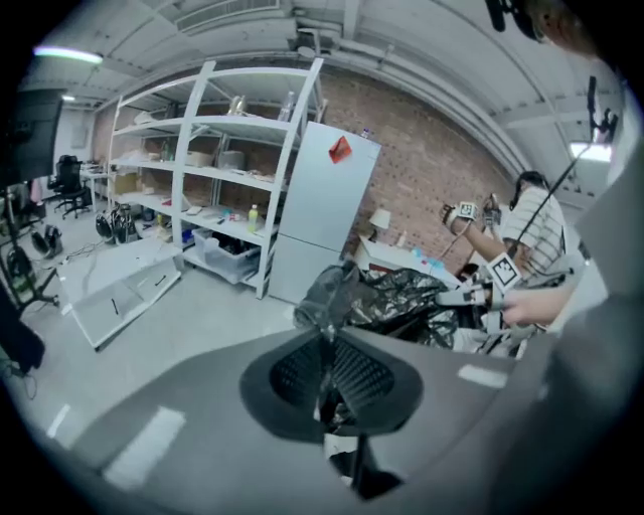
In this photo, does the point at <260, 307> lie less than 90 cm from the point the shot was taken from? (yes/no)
no
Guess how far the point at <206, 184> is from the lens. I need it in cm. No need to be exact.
150 cm
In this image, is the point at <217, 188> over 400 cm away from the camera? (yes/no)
no
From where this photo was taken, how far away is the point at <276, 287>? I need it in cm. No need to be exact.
137 cm
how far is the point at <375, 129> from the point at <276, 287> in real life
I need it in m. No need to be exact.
1.95 m
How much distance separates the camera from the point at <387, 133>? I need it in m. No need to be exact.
1.33 m
